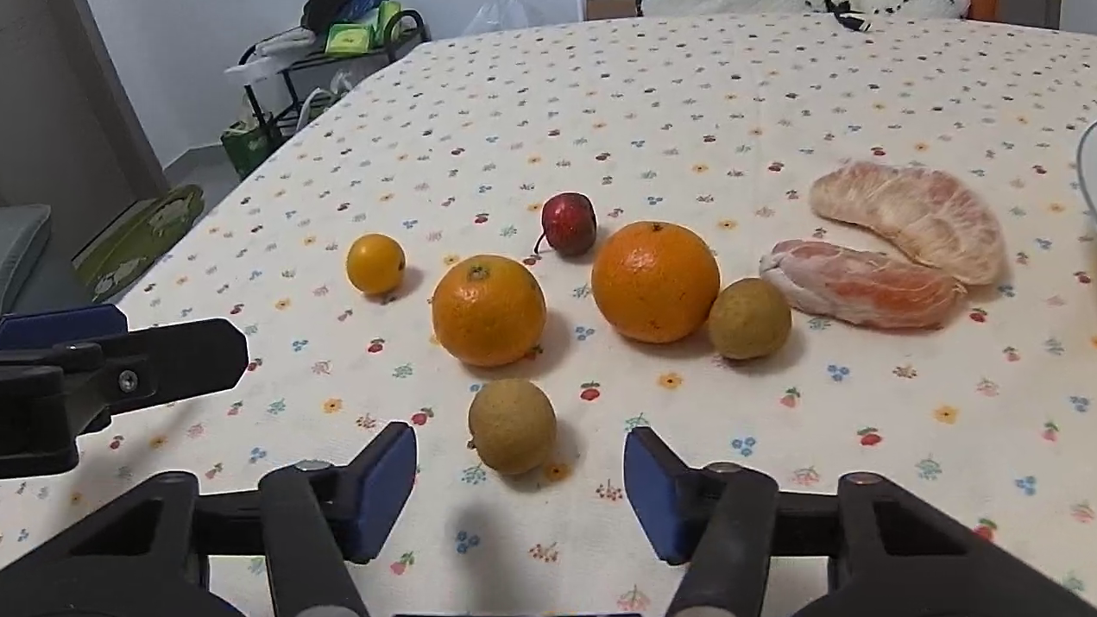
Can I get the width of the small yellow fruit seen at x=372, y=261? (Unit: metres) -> Looks like 0.026 metres.
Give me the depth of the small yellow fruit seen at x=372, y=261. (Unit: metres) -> Around 0.265 metres.
